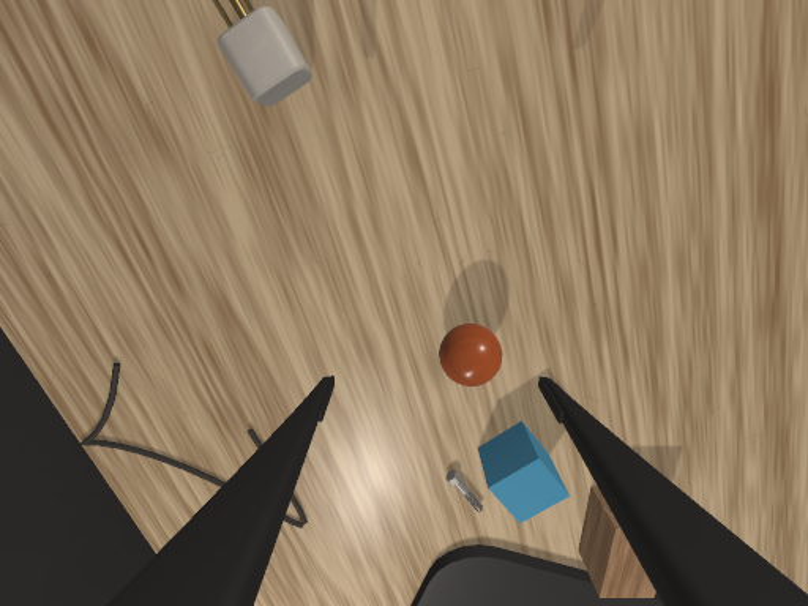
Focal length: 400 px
Give me the in-plane correction for aiming the gripper at the block at (609, 554).

0.133 m right; 0.177 m down.

Robot: what's my move to the block at (521, 472) in my own frame, on all axes?

0.062 m right; 0.103 m down; 0.060 m forward.

How distant is the ball from the gripper fingertips?

0.069 m.

How far must I push the gripper forward so the fingertips line up with the bolt?

0.092 m.

Please estimate how far the charger lies ahead of the gripper tips along its pointing axis.

0.067 m.

State whether the charger appears left or right of the gripper.

Left.

In the camera's picture, would you move the gripper up or down to point at the bolt?

Down.

What side-to-side motion aligns the claw with the spot at (278, 97)?

0.083 m left.

